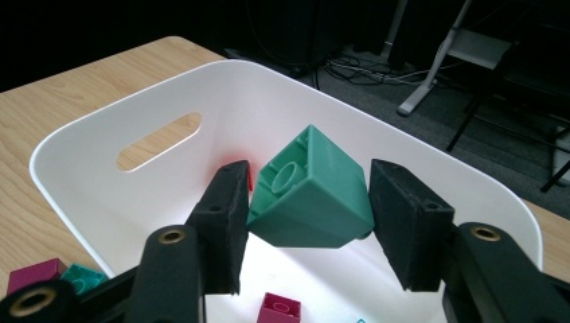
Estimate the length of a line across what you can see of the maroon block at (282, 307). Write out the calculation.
Actual size: about 3.2 cm
Opposite edges: (261, 307), (300, 307)
Size in pixels = 300 - 261 = 39 px
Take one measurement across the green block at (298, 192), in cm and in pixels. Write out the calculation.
Actual size: about 3.9 cm
Opposite edges: (268, 162), (347, 241)
Size in pixels = sqrt((347 - 268)^2 + (241 - 162)^2) = 112 px
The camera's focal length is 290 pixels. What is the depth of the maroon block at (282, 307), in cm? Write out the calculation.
Depth = focal length * actual size / size in pixels = 290 * 3.2 / 39 = 23.8 cm
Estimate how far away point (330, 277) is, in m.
0.28
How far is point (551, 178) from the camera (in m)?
1.34
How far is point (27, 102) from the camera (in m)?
0.41
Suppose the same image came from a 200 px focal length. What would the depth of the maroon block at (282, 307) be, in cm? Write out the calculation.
Depth = focal length * actual size / size in pixels = 200 * 3.2 / 39 = 16.4 cm
